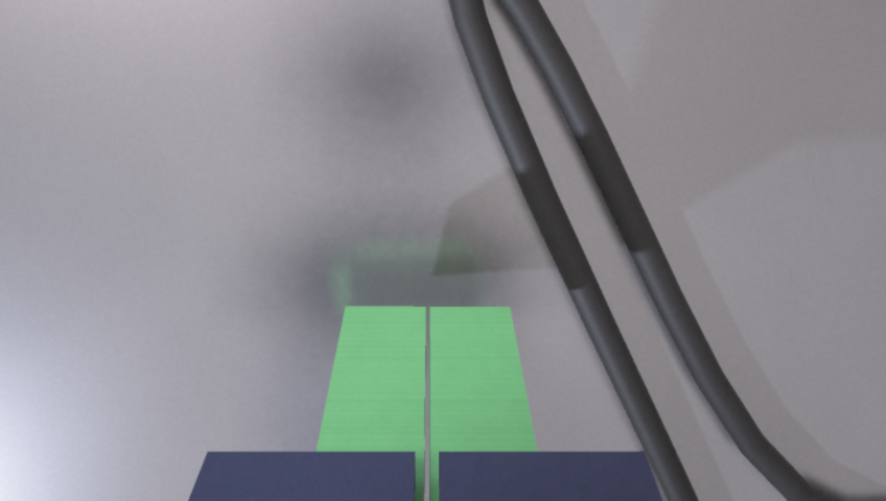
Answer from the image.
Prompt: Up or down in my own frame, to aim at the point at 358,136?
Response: up

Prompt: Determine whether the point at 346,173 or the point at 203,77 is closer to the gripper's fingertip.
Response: point at 346,173

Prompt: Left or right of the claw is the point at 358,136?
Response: left

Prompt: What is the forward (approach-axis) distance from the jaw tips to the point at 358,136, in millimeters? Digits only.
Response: 19

